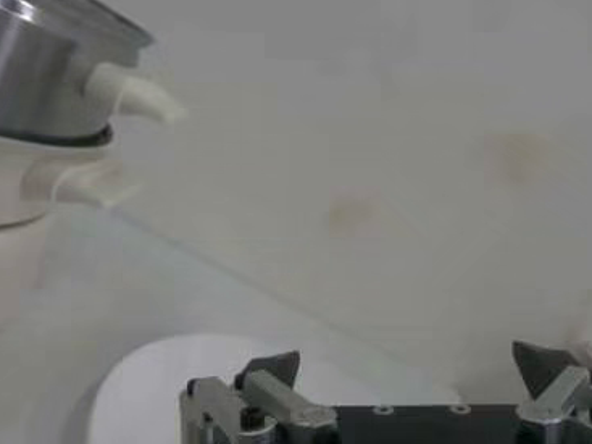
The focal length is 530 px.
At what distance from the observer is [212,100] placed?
0.670 metres

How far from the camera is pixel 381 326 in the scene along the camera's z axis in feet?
2.344

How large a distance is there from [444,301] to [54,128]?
54.4 cm

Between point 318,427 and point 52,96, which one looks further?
point 52,96

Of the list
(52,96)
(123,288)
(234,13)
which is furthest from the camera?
(234,13)

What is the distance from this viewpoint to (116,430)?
324mm

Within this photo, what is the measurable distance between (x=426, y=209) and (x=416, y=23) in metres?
0.233

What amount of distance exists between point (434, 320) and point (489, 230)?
145mm

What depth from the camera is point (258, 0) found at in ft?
2.151

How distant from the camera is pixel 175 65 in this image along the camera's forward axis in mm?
669

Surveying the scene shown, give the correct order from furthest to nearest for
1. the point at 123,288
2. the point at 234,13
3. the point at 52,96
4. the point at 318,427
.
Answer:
the point at 234,13 > the point at 123,288 > the point at 52,96 > the point at 318,427

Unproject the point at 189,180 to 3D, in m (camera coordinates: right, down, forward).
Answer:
(-0.127, -0.051, 0.685)

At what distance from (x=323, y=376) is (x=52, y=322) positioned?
25.5 cm

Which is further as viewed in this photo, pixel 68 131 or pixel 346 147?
pixel 346 147

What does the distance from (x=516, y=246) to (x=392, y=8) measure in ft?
1.148

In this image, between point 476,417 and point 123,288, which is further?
point 123,288

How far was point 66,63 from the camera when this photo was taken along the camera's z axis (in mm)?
290

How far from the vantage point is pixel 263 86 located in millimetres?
667

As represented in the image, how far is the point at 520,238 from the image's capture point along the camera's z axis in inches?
27.17

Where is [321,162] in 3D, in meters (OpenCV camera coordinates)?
(0.035, -0.075, 0.677)

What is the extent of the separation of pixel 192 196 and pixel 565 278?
1.693 feet

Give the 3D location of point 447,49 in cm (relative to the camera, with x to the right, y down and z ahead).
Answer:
(19.0, -21.7, 65.1)

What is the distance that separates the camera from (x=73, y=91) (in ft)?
0.994
